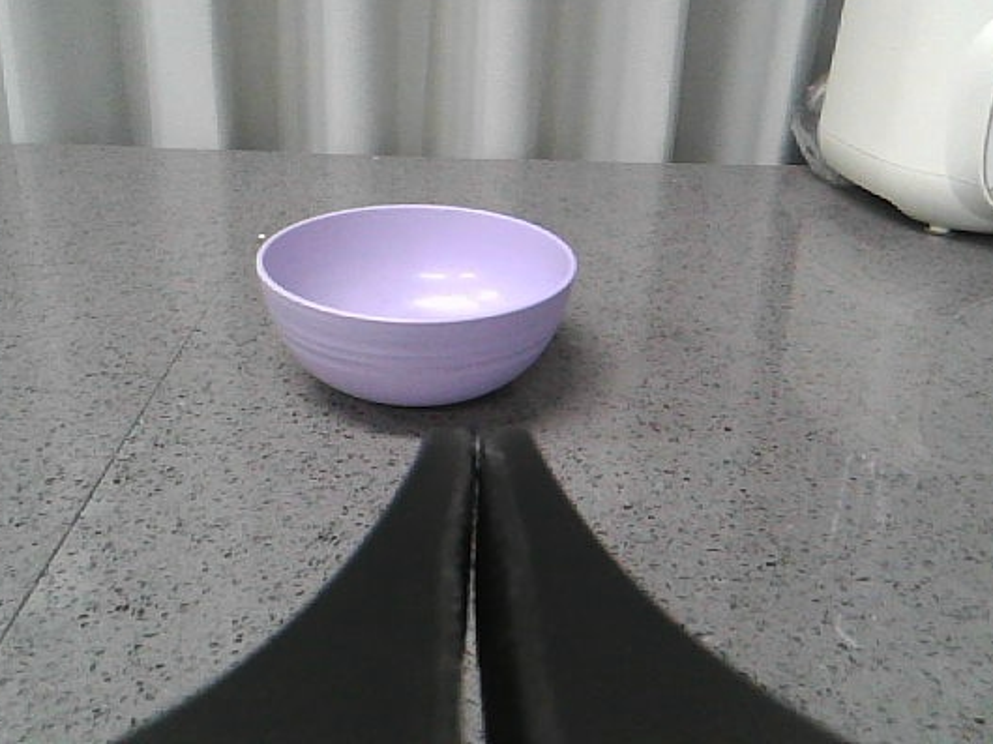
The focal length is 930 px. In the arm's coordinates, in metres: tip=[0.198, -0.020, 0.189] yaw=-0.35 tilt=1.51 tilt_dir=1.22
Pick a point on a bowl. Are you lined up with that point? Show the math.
Bowl: at (413, 304)
Going straight down, the gripper lands: below the image
Gap right in the image: about -0.027 m
Gap up in the image: about 0.297 m
Image right, in the arm's axes = (cos(yaw), sin(yaw)) = (cos(-0.35), sin(-0.35)) = (0.939, -0.343)
Image up, in the arm's axes = (-sin(yaw), cos(yaw)) = (0.343, 0.939)
Move = gap right * image right + gap up * image up = -0.027 * (0.939, -0.343) + 0.297 * (0.343, 0.939) = (0.077, 0.288) m
Target = tip + move = (0.198, -0.020) + (0.077, 0.288) = (0.275, 0.268) m
Distance to move = sqrt(0.077^2 + 0.288^2) = 0.298 m
Lined up (within 0.02 m)? 0.298 >= 0.02, so no
